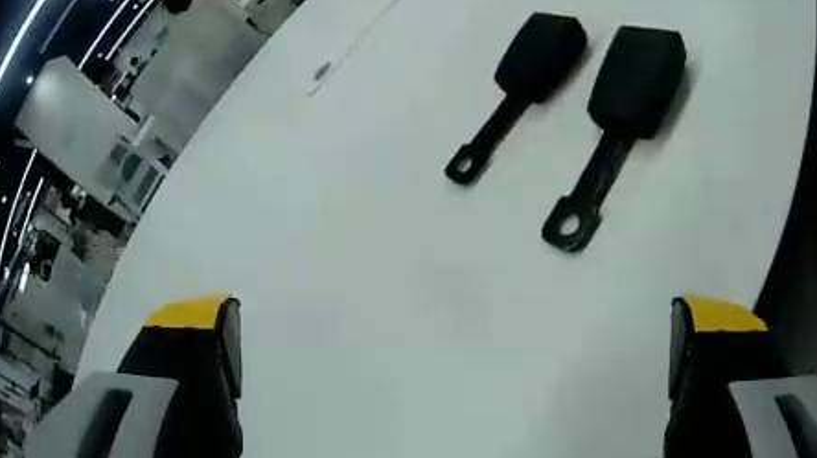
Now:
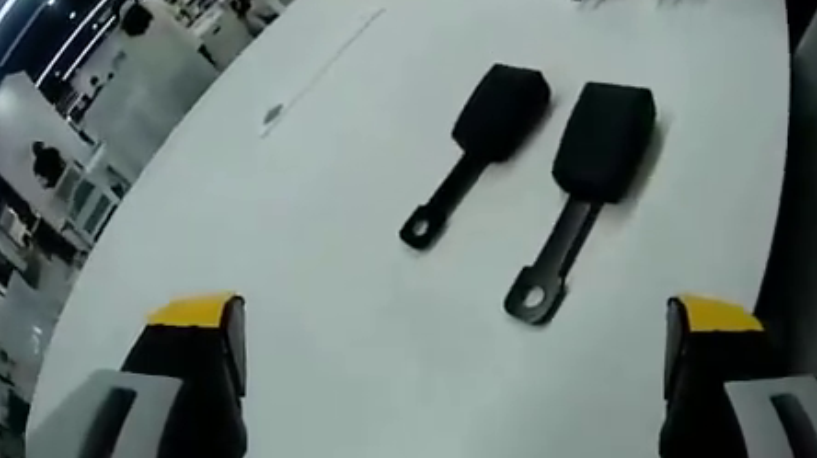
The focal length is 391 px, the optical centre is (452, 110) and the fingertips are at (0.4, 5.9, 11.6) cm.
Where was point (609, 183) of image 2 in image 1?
[642, 119]
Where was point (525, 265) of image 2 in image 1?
[562, 196]
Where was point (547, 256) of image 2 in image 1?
[583, 187]
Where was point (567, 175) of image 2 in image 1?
[602, 113]
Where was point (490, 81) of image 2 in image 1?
[529, 29]
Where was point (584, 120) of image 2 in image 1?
[617, 62]
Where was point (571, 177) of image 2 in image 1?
[605, 115]
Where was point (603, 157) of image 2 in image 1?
[635, 96]
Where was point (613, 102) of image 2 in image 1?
[645, 44]
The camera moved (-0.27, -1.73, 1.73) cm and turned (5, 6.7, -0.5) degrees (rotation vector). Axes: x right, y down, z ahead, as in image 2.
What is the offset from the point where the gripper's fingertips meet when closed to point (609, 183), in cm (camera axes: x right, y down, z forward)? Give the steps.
In image 1: (642, 119)
Lens distortion: too large to triangulate
Depth by eye ~ 20.7 cm
Right of the camera ~ 8.9 cm
Down from the camera ~ 4.1 cm
Offset = (right, down, depth) - fingertips = (8.9, 4.1, 20.7) - (0.4, 5.9, 11.6) = (8.5, -1.8, 9.1) cm
Would closing now pinch that exact spot? no
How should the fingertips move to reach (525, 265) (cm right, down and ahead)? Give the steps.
In image 1: (562, 196)
Lens distortion: too large to triangulate
Depth by eye ~ 21.8 cm
Right of the camera ~ 4.3 cm
Down from the camera ~ 9.3 cm
Offset = (right, down, depth) - fingertips = (4.3, 9.3, 21.8) - (0.4, 5.9, 11.6) = (3.9, 3.4, 10.2) cm
Would closing now pinch that exact spot? no
